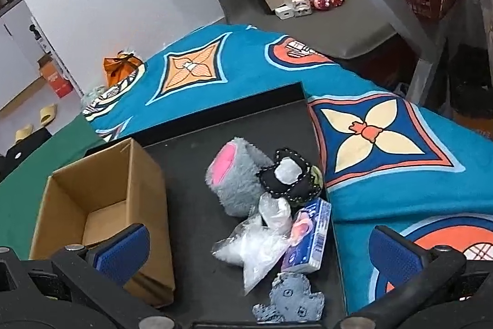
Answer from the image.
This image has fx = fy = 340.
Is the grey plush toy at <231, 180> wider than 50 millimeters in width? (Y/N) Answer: Y
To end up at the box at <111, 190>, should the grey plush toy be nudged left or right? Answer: Left
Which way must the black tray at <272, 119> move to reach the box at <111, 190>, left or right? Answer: Left
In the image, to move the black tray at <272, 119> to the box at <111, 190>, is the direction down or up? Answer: Down
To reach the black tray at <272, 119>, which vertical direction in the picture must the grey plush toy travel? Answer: Up
